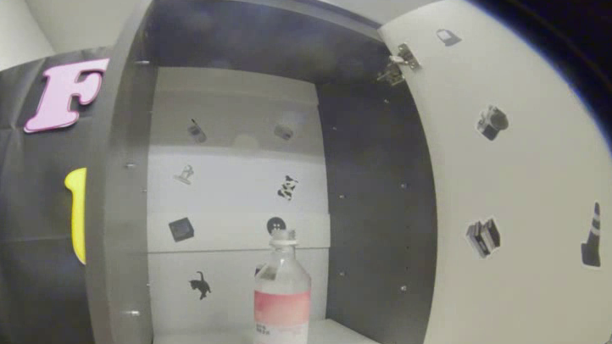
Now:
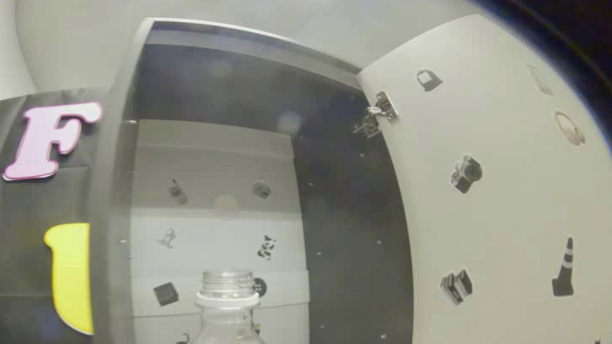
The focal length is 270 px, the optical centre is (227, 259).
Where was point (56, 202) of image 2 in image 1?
[76, 148]
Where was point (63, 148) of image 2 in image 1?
[84, 99]
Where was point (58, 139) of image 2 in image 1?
[78, 92]
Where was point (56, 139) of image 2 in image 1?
[76, 92]
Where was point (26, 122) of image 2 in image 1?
[46, 80]
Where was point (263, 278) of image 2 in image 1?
[282, 218]
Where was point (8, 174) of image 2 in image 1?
[28, 127]
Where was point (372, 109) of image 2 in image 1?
[394, 58]
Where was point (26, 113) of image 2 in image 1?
[46, 72]
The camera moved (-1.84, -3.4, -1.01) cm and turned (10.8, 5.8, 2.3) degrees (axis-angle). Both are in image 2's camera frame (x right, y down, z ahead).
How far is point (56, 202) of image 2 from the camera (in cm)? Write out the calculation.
Same point in image 1: (76, 148)
Lens distortion: too large to triangulate
Depth by eye ~ 61.6 cm
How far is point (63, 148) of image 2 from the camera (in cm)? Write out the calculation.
Same point in image 1: (84, 99)
Lens distortion: too large to triangulate
Depth by eye ~ 65.7 cm
